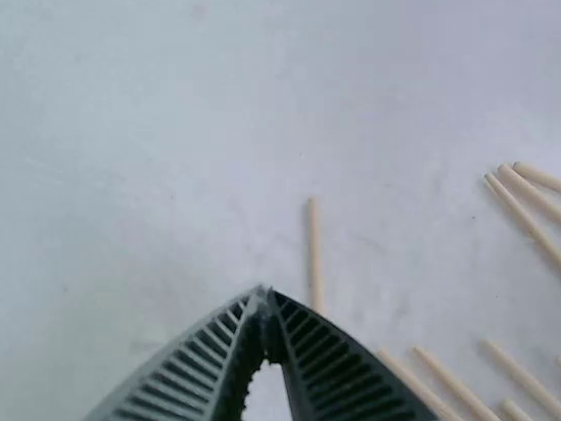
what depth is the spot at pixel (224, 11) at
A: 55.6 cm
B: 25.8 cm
B
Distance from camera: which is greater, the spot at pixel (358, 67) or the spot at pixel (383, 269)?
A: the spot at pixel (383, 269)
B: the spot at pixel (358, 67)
B
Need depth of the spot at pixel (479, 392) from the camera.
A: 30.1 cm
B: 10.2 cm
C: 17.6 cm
C
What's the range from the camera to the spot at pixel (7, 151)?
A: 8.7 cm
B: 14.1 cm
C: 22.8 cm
C
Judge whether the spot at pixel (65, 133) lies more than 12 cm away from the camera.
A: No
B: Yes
B
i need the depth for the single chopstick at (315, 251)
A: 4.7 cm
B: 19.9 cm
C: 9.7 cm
B
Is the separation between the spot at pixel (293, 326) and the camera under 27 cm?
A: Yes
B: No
A
